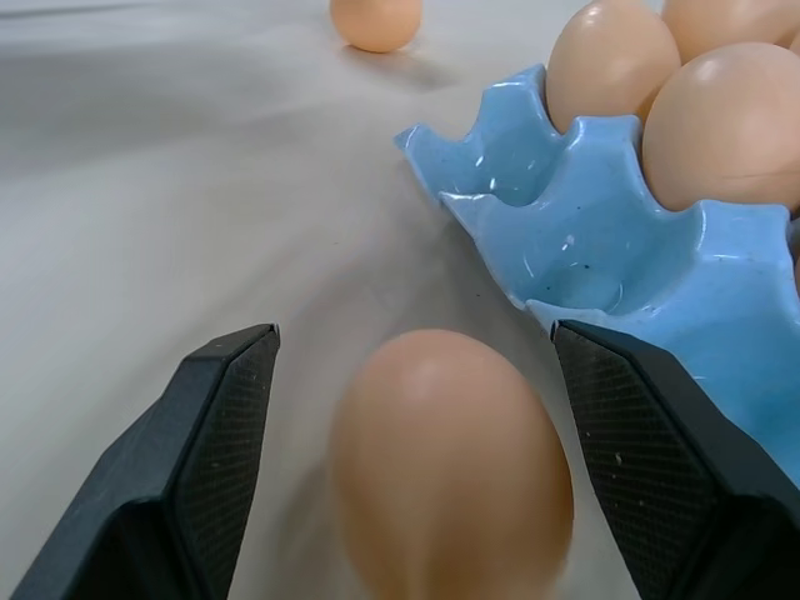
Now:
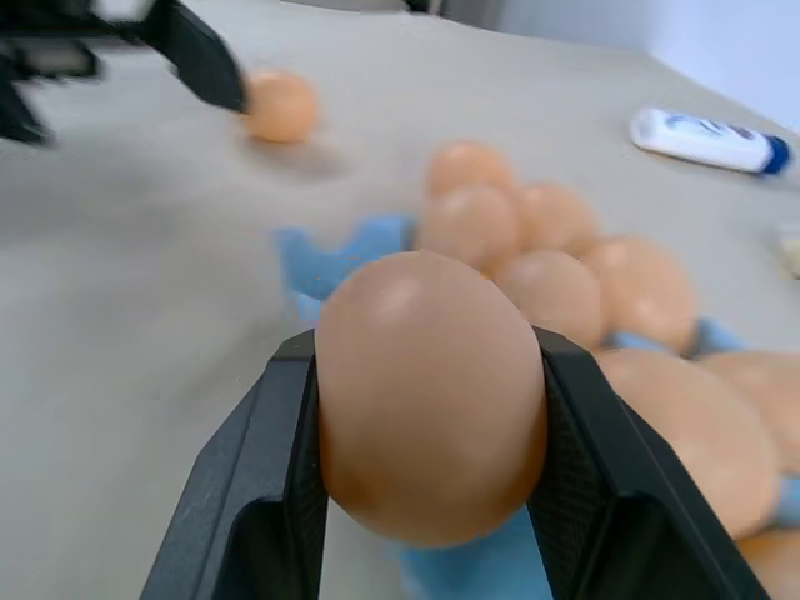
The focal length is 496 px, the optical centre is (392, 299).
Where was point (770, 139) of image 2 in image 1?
out of view
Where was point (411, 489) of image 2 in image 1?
moved
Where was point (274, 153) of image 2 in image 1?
[376, 61]
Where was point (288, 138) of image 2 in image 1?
[391, 44]
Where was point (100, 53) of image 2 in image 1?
out of view
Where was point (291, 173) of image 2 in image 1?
[399, 79]
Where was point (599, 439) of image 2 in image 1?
on the gripper
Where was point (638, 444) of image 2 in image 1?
on the gripper
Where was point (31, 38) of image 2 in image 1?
out of view
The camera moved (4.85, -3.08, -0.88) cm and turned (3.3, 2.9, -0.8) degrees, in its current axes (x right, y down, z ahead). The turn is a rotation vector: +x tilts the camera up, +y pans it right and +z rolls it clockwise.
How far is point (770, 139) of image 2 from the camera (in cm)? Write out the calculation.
In image 1: out of view, so can't triangulate
Depth: about 42.9 cm
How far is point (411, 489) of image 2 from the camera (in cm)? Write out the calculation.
In image 1: it moved, so can't triangulate
Depth: about 6.6 cm
